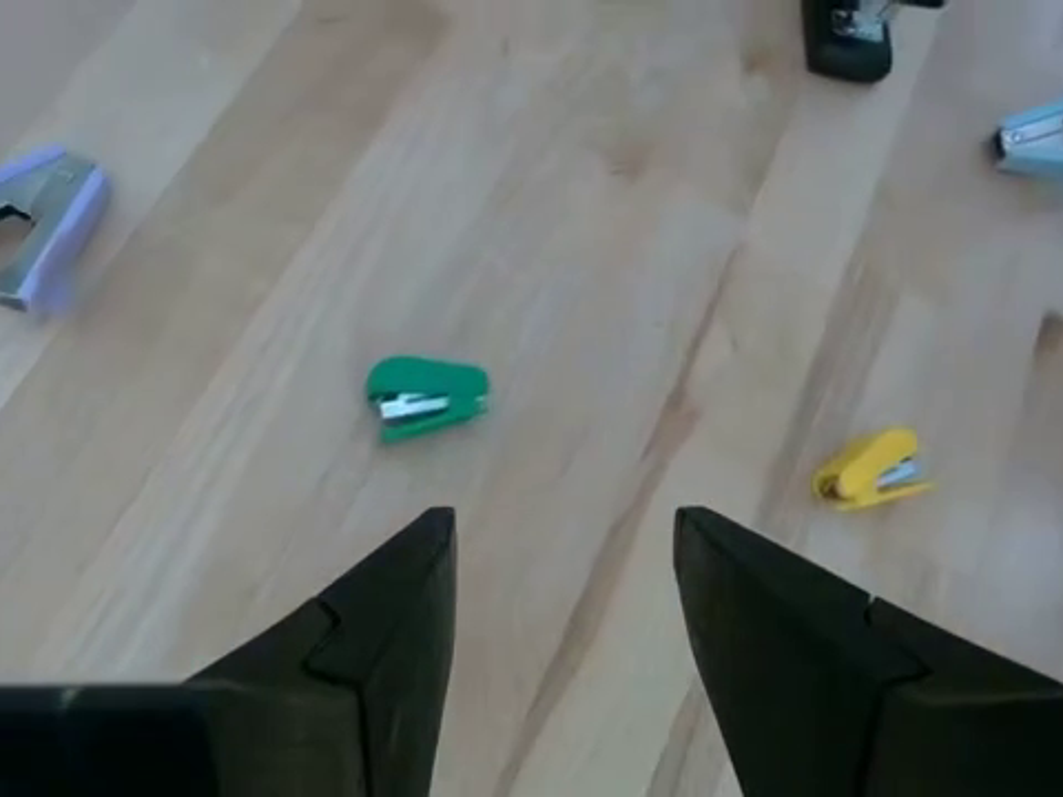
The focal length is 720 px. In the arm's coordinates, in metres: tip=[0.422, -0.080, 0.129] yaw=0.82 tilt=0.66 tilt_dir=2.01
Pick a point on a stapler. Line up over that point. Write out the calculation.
Stapler: pixel (869, 477)
Where the gripper would land: (421, 564)
Error right in the image ≈ 0.157 m
Error up in the image ≈ 0.030 m
Image right, in the arm's axes = (cos(yaw), sin(yaw)) = (cos(0.82), sin(0.82)) = (0.682, 0.731)
Image up, in the arm's axes = (-sin(yaw), cos(yaw)) = (-0.731, 0.682)
Move = error right × image right + error up × image up = 0.157 × (0.682, 0.731) + 0.030 × (-0.731, 0.682) = (0.085, 0.135) m
Goal = tip + move = (0.422, -0.080) + (0.085, 0.135) = (0.507, 0.055) m
Distance to move = √(0.085² + 0.135²) = 0.160 m
Lined up before the move (within 0.02 m)? 0.160 ≥ 0.02, so no
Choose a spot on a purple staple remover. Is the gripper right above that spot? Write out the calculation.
Purple staple remover: pixel (45, 189)
Where the gripper would land: (421, 564)
Error right in the image ≈ -0.121 m
Error up in the image ≈ 0.110 m
Image right, in the arm's axes = (cos(yaw), sin(yaw)) = (cos(0.82), sin(0.82)) = (0.682, 0.731)
Image up, in the arm's axes = (-sin(yaw), cos(yaw)) = (-0.731, 0.682)
Move = error right × image right + error up × image up = -0.121 × (0.682, 0.731) + 0.110 × (-0.731, 0.682) = (-0.163, -0.013) m
Goal = tip + move = (0.422, -0.080) + (-0.163, -0.013) = (0.259, -0.093) m
Distance to move = √((-0.163)² + (-0.013)²) = 0.164 m
Lined up (within 0.02 m)? 0.164 ≥ 0.02, so no
